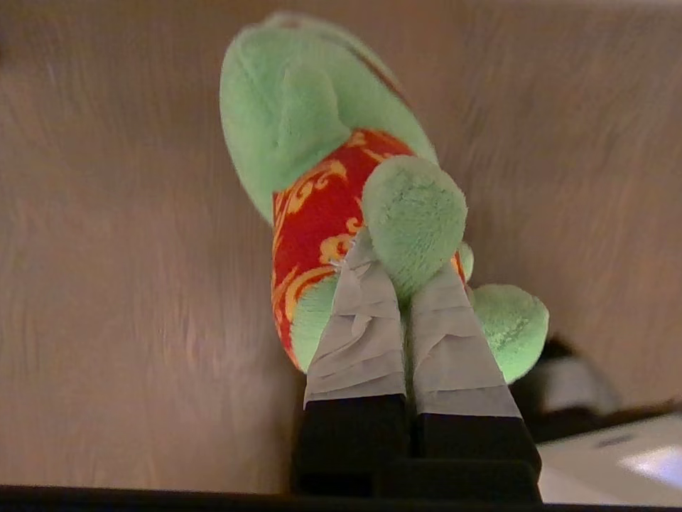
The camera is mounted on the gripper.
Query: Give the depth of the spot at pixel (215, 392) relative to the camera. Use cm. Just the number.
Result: 74
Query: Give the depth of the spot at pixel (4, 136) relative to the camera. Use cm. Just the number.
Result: 58
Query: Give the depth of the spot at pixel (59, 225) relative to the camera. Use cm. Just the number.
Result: 62
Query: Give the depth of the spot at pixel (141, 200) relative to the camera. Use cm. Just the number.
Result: 64
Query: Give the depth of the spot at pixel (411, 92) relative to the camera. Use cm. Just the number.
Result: 71
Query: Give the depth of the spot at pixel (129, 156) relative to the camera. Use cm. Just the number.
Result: 62
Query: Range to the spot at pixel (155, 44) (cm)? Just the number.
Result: 60
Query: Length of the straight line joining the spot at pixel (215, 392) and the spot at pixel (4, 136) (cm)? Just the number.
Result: 45
